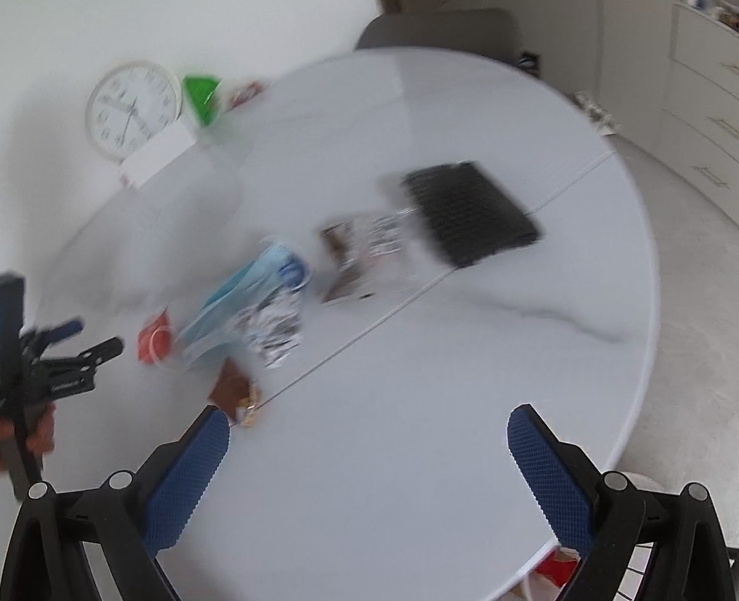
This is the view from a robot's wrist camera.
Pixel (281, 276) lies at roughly 313 millimetres from the camera.
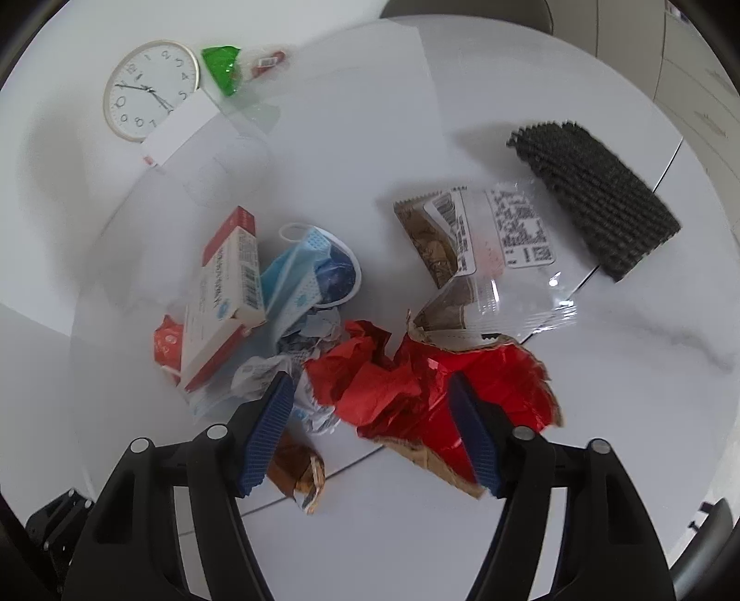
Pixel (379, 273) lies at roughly 190 millimetres from the camera.
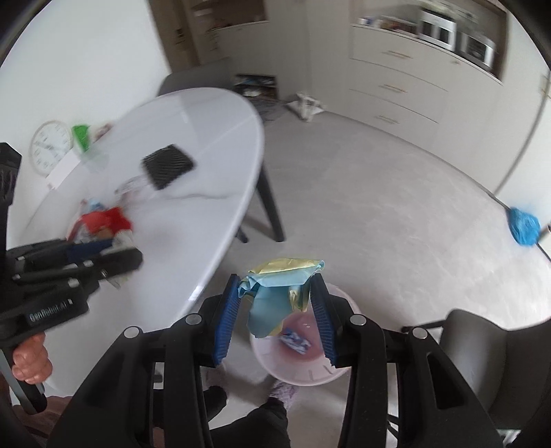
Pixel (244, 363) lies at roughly 823 millimetres from the camera.
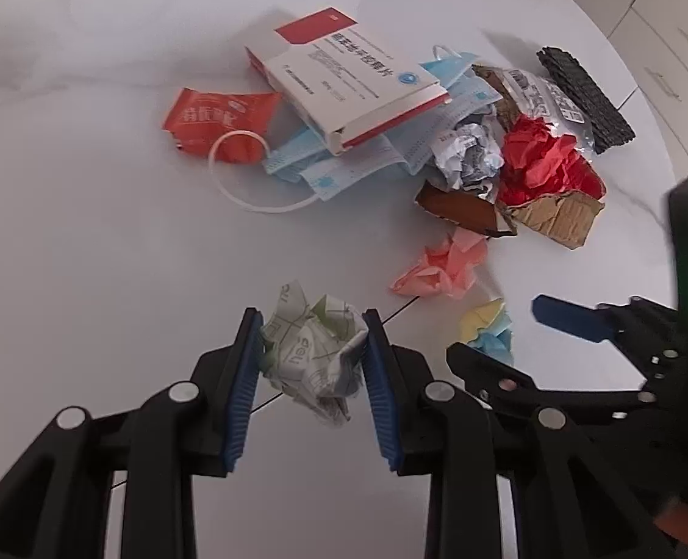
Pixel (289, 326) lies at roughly 125 millimetres from the camera.
